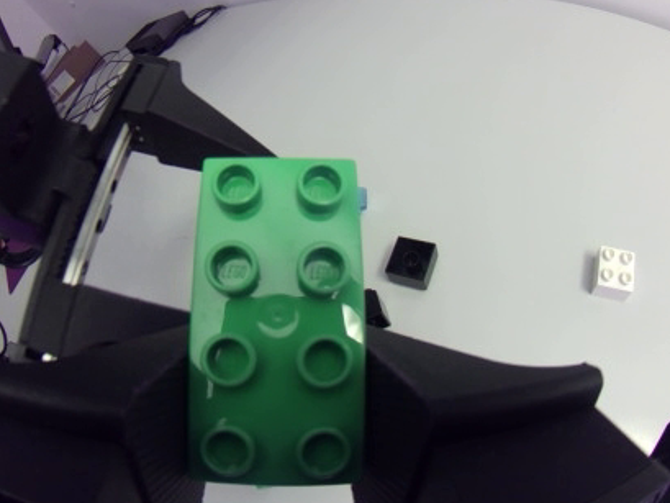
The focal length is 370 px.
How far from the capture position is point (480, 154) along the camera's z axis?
12.63 inches

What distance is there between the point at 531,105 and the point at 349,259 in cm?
34.7

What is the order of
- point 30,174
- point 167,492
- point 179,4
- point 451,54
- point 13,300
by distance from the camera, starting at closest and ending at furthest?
point 167,492 < point 30,174 < point 451,54 < point 13,300 < point 179,4

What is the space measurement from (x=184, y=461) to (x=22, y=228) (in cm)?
11.8

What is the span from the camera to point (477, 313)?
0.848ft

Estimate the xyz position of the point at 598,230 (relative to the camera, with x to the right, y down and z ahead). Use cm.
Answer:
(21.4, -1.3, 24.6)

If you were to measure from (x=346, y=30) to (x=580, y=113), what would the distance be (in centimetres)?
37.9

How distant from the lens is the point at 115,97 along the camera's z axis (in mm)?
144

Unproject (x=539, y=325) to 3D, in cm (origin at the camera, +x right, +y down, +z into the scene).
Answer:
(14.8, 5.4, 23.6)

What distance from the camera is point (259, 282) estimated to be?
0.267 feet

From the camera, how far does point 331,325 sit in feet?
0.271

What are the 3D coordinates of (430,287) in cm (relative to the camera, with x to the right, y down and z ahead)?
(7.4, 2.8, 28.3)

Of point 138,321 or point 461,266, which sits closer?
point 138,321

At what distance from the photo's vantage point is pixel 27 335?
10.4 centimetres

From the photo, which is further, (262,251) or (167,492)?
(262,251)

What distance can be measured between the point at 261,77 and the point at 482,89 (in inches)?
13.49

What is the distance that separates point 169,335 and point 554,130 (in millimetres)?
360

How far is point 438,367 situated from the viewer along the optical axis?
63mm

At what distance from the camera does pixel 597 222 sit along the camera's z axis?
9.79 inches

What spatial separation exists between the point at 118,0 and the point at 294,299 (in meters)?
1.589

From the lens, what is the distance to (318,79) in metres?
0.470

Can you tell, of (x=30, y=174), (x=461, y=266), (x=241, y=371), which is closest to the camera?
(x=241, y=371)

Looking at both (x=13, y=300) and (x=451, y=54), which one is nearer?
(x=451, y=54)
